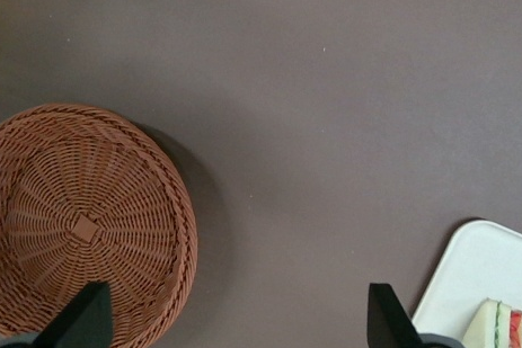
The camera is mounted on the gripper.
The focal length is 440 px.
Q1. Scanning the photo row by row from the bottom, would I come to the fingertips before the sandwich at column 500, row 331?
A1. No

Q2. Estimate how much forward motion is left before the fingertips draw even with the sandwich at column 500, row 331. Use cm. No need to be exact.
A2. 26 cm

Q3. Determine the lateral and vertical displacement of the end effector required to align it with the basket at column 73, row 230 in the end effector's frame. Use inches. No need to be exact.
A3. 9 in to the left; 4 in down

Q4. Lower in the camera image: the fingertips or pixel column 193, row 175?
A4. The fingertips

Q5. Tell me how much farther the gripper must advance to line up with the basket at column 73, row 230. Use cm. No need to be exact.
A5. 34 cm

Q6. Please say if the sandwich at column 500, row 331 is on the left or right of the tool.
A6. Right

